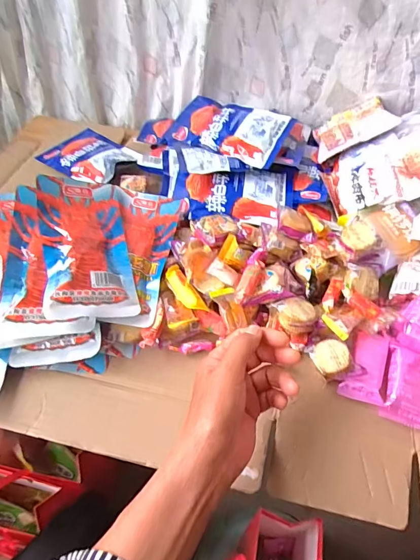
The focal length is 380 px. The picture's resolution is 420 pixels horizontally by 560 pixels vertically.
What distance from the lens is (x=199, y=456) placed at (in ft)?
0.921

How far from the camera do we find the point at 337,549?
0.686m

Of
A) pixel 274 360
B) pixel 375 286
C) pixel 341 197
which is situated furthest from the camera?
pixel 341 197

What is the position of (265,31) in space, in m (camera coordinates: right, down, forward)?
(0.085, -0.379, 0.584)

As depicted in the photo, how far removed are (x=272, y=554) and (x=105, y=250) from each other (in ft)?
1.666

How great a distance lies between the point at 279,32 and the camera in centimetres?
58.3

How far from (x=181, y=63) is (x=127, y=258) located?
1.302ft

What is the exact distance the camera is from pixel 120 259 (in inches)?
17.81

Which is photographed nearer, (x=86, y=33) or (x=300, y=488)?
(x=300, y=488)

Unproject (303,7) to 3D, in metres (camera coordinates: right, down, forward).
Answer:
(0.135, -0.394, 0.555)

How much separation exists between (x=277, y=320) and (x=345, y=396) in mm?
109

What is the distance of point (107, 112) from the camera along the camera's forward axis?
74.0 cm

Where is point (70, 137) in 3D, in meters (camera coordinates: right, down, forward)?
(-0.272, -0.277, 0.747)

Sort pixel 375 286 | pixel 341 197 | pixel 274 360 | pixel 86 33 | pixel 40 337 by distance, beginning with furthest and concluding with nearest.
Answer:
1. pixel 86 33
2. pixel 341 197
3. pixel 375 286
4. pixel 40 337
5. pixel 274 360

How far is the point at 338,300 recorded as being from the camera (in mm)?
458

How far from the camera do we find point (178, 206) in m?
0.539

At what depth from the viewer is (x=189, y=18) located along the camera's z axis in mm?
597

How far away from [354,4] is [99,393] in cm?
62.1

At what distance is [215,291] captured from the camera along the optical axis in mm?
450

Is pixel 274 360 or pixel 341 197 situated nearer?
pixel 274 360

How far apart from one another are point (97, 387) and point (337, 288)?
0.299 m

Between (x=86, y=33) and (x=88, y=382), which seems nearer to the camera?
(x=88, y=382)

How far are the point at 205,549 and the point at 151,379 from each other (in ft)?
1.604
